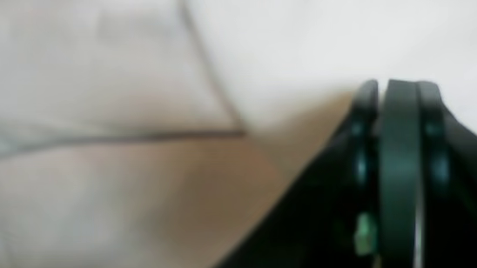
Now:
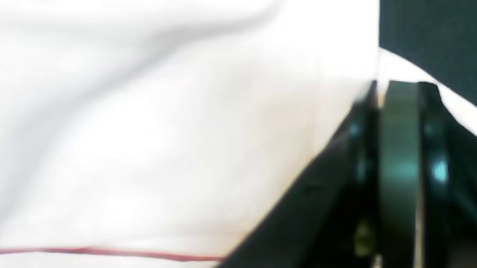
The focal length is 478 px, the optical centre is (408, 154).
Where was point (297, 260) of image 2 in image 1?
on the gripper
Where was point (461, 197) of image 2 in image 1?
on the gripper
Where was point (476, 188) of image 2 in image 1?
on the gripper
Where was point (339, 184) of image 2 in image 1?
on the gripper
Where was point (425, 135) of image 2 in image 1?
on the gripper
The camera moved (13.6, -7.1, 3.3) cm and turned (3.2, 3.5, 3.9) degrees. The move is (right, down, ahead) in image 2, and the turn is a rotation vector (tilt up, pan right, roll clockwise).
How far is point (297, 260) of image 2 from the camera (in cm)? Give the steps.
Match in image 1: it moves with the camera, so can't triangulate
Estimated depth ≈ 6.8 cm
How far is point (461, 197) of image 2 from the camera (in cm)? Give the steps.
Match in image 1: it moves with the camera, so can't triangulate
Estimated depth ≈ 8.5 cm
